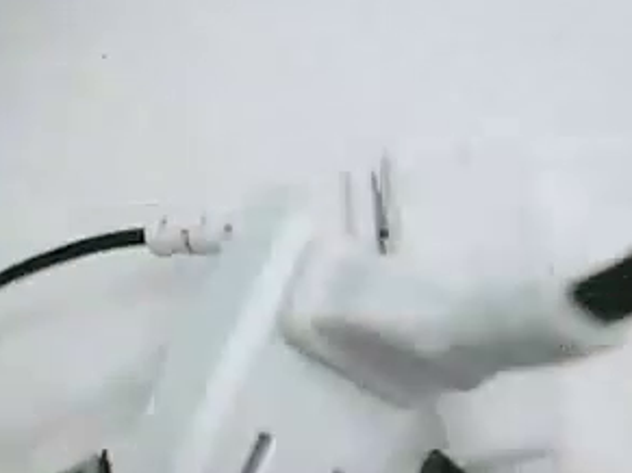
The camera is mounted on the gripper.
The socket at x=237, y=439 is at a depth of 11.8 centimeters.
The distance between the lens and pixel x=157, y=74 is 20.6 centimeters.
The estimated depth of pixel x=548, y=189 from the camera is 17.4 centimeters.
